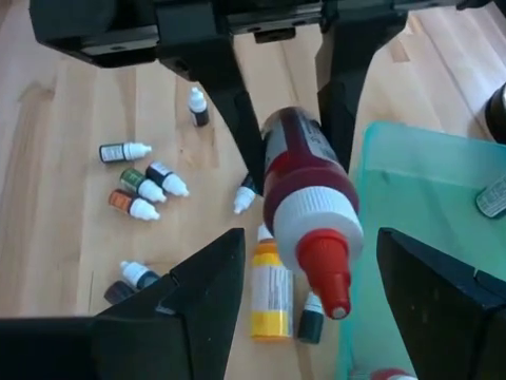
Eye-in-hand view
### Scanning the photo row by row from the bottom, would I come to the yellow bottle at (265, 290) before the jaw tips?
Yes.

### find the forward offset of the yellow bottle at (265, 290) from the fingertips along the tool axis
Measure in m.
About 0.131 metres, forward only.

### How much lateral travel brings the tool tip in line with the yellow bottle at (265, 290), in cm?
2.8 centimetres left or so.

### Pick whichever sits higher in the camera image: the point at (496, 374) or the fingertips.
In the camera image, the fingertips appear higher than the point at (496, 374).

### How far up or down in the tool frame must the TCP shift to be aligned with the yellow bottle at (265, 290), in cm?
It's 11.6 centimetres down.

